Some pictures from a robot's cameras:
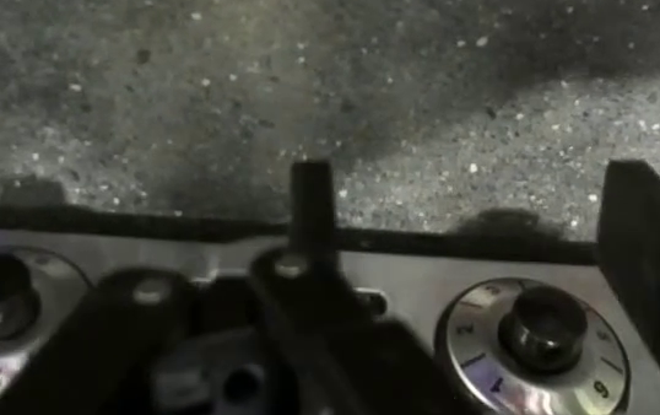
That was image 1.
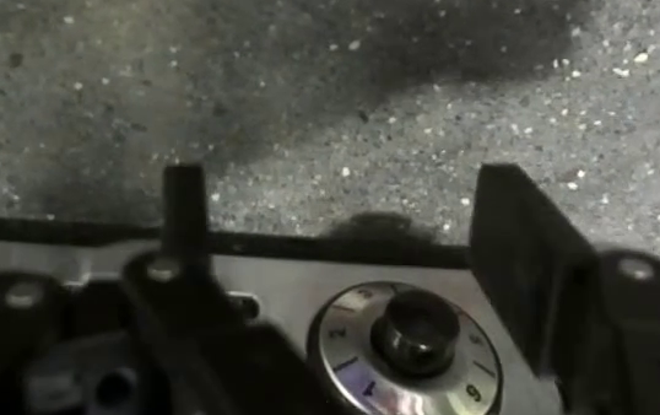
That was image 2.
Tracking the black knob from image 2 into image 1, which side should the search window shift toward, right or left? right
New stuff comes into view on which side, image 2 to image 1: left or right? left
